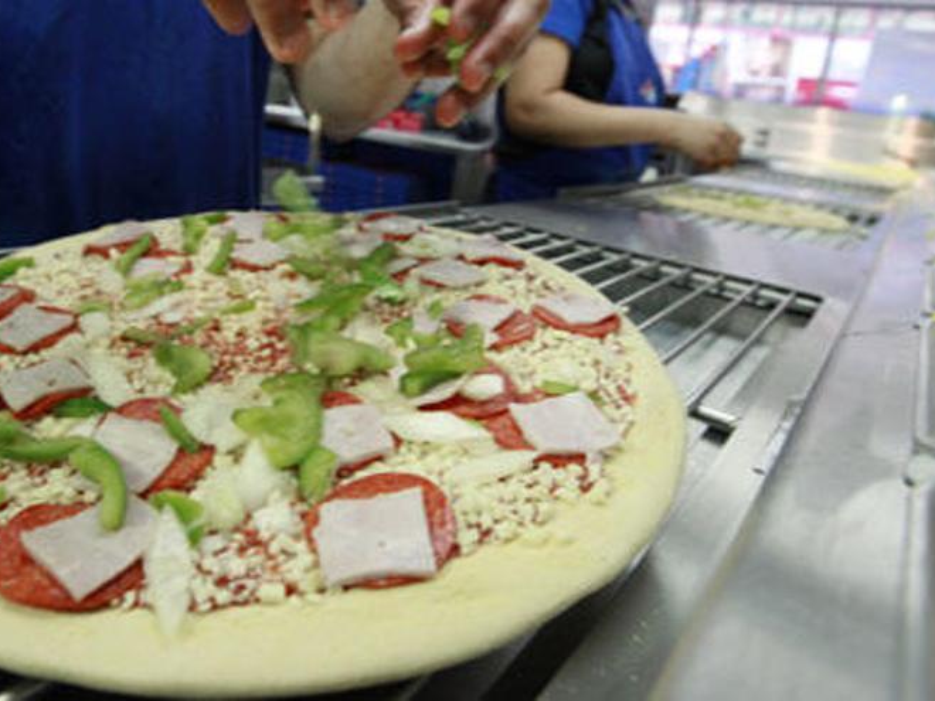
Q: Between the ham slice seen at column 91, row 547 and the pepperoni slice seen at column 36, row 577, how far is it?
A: 2.0 centimeters
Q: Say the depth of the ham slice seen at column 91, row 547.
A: 30.7 centimeters
